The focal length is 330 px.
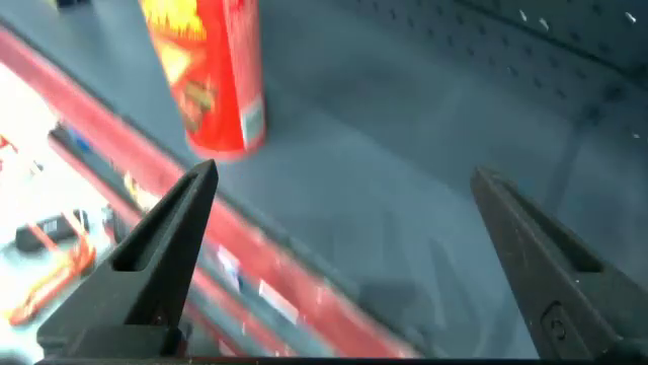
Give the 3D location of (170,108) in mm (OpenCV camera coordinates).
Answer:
(-134, -64, 292)

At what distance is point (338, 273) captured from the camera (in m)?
0.23

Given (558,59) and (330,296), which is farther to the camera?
(558,59)

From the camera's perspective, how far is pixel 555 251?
82 millimetres

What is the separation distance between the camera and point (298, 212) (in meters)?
0.26

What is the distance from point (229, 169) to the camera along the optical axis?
0.908 feet

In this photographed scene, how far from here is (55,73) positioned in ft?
0.98

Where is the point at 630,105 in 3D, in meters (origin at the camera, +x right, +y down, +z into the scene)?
(0.308, -0.076, 0.328)

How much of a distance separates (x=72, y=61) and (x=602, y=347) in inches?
16.09

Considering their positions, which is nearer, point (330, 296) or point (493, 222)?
point (493, 222)

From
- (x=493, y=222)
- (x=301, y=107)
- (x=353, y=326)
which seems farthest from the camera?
(x=301, y=107)

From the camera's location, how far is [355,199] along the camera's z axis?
27.0 centimetres

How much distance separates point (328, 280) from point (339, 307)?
0.064 ft

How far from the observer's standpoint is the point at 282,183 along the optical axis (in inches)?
10.77

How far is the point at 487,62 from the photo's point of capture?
0.36 m

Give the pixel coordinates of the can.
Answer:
[208, 75]

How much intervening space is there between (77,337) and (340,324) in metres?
0.19

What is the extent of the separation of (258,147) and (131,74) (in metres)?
0.14
